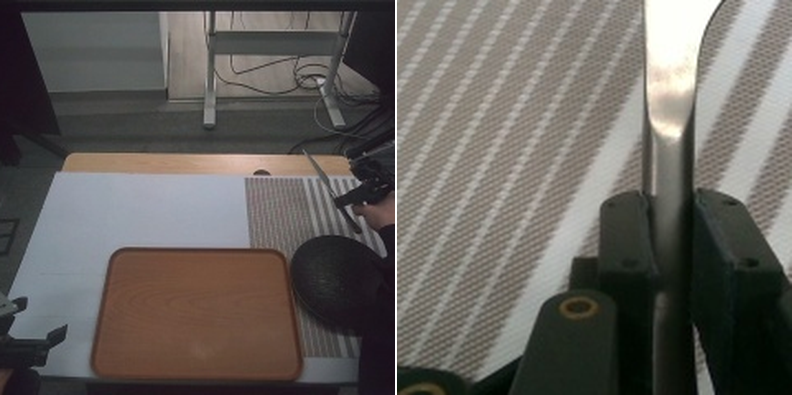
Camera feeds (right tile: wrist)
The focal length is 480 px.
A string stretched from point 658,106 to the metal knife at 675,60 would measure 1.0 cm.
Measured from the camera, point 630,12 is 19.0 cm away.
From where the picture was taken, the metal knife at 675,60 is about 9.9 cm away.
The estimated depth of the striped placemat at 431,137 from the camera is 19.4 cm.
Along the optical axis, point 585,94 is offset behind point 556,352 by 12.5 cm.
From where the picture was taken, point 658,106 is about 10.1 cm away.
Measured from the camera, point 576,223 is 17.5 cm away.
